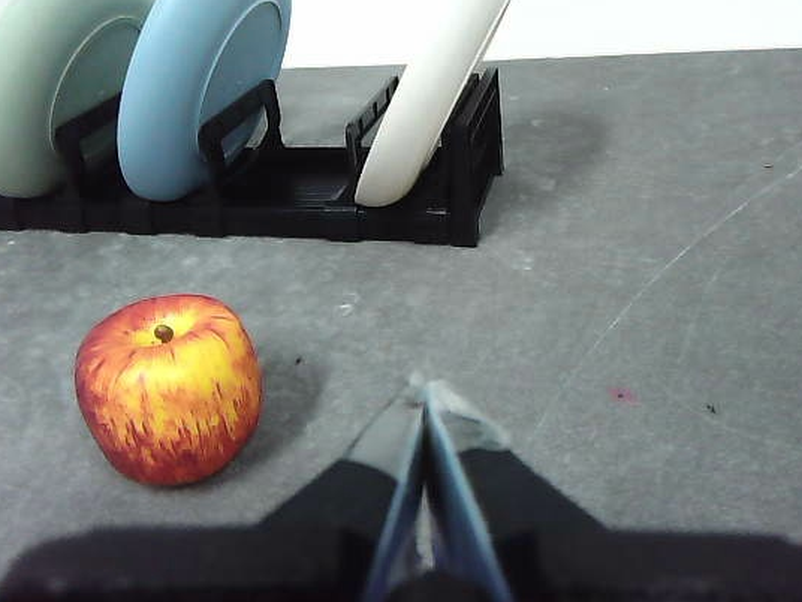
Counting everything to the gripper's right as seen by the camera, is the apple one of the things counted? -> no
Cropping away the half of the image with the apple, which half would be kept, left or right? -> right
